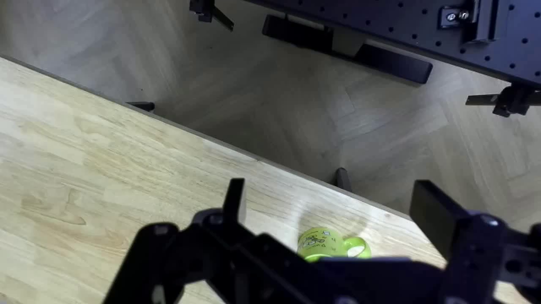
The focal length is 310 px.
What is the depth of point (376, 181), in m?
1.192
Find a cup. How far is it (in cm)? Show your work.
Position in the image: (321, 244)
Edges: (297, 245), (365, 240)
Size in pixels = √((365 - 297)² + (245 - 240)²) = 68 px
Physical size ≈ 10.6 cm
Depth = focal length × physical size / size in pixels = 310 × 10.6 / 68 = 48.3 cm
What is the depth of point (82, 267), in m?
0.627
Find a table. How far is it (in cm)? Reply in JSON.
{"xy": [105, 169], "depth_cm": 57.7}
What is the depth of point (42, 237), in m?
0.630
